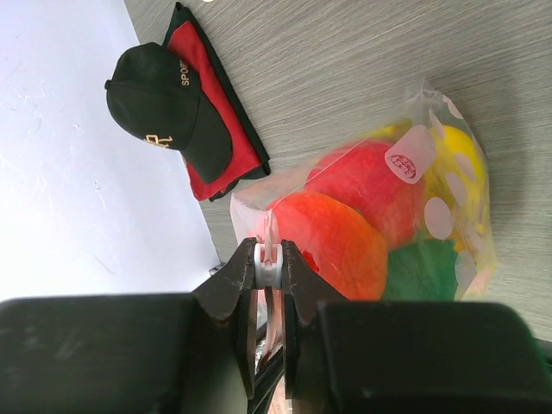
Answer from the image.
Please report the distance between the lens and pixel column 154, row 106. 0.51 m.
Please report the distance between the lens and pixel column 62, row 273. 0.66 m.
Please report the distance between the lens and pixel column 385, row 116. 0.36 m.
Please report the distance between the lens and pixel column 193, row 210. 0.84 m.
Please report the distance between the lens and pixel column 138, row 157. 0.75 m.
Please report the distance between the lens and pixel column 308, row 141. 0.46 m.
